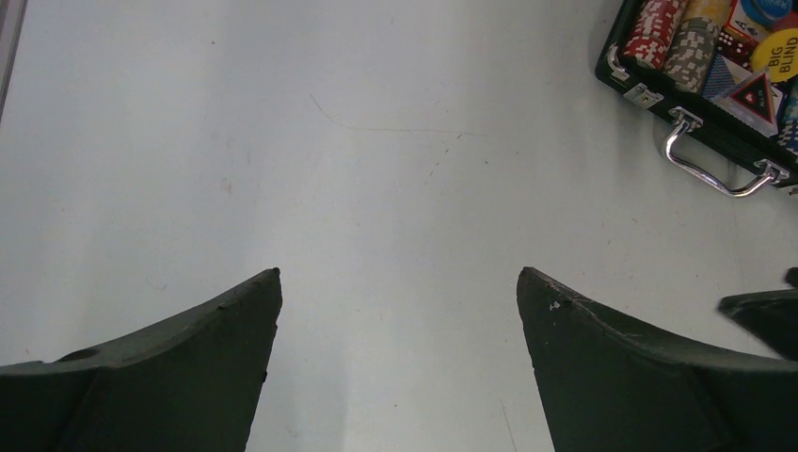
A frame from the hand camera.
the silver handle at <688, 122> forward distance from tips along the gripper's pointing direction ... 24.2 centimeters
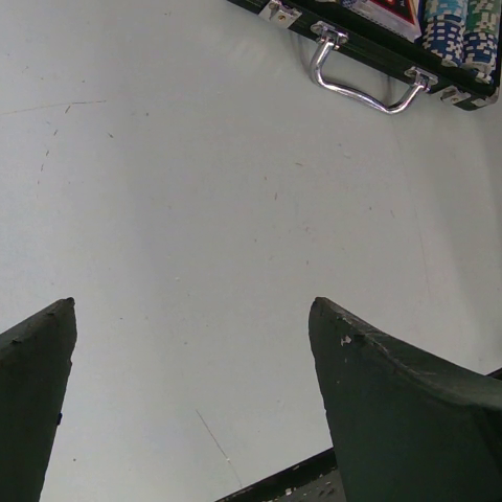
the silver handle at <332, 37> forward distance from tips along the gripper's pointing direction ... 29.1 centimeters
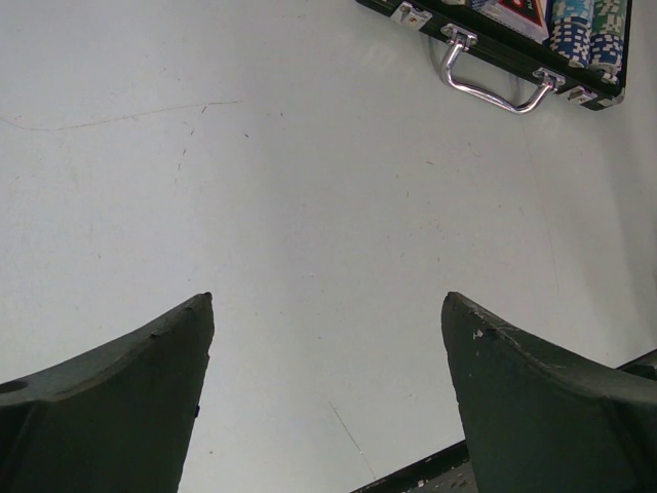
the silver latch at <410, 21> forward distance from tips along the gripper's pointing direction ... 29.9 centimeters
